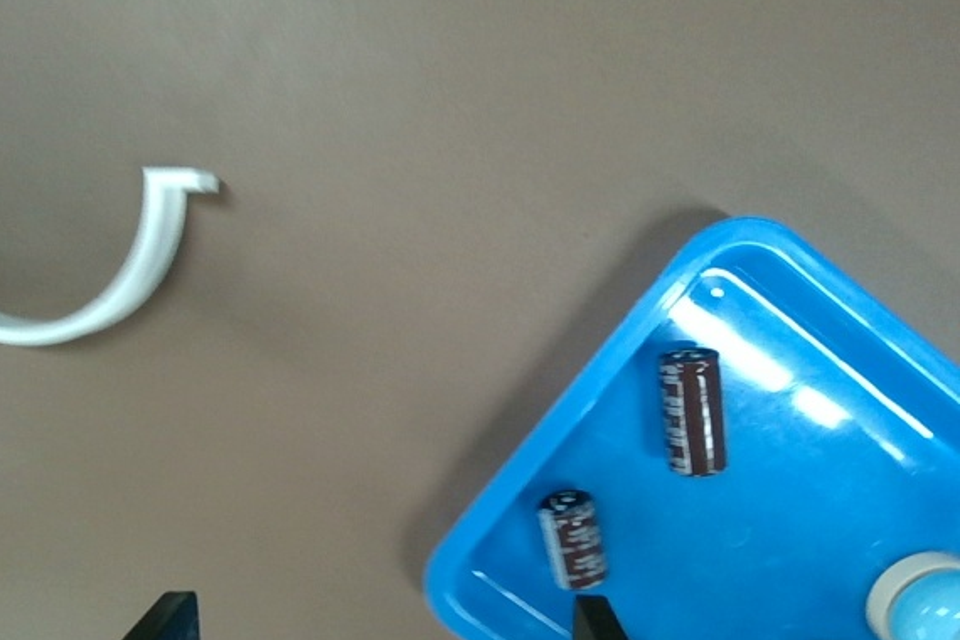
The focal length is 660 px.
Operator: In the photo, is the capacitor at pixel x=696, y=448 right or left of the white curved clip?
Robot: right
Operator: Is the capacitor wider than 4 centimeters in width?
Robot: no
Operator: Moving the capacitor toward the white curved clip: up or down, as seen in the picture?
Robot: up
